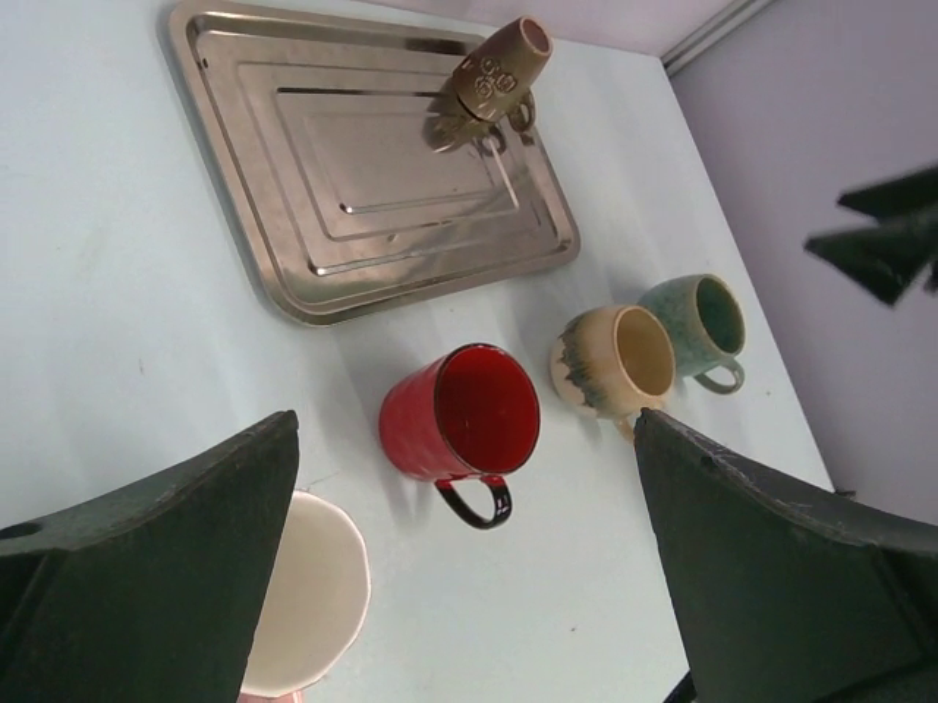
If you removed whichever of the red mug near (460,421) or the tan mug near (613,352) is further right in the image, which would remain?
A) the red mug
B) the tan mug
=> A
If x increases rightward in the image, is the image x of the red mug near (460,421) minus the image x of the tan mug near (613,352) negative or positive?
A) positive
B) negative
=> B
